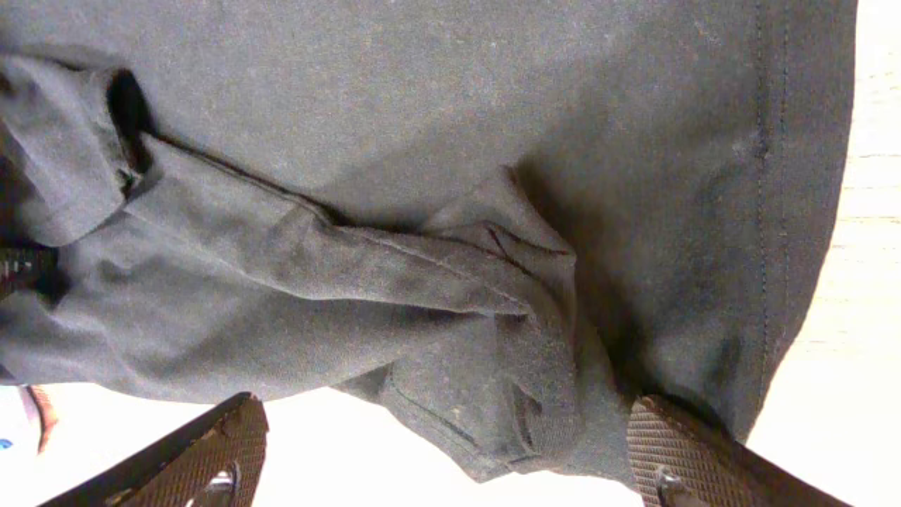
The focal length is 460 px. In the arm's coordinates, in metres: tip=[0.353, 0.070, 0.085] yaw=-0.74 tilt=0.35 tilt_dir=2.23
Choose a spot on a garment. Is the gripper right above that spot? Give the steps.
Garment: at (465, 210)
Going straight down, the gripper lands at: (515, 285)
Gap right in the image ≈ -0.023 m
Gap up in the image ≈ 0.021 m
Image right, in the arm's axes = (cos(yaw), sin(yaw)) = (cos(-0.74), sin(-0.74)) = (0.738, -0.674)
Image up, in the arm's axes = (-sin(yaw), cos(yaw)) = (0.674, 0.738)
Move = gap right * image right + gap up * image up = -0.023 * (0.738, -0.674) + 0.021 * (0.674, 0.738) = (-0.003, 0.031) m
New position = tip + move = (0.353, 0.070) + (-0.003, 0.031) = (0.350, 0.101) m
Length of the move = sqrt((-0.003)^2 + 0.031^2) = 0.031 m
Lined up (within 0.02 m)? 0.031 >= 0.02, so no
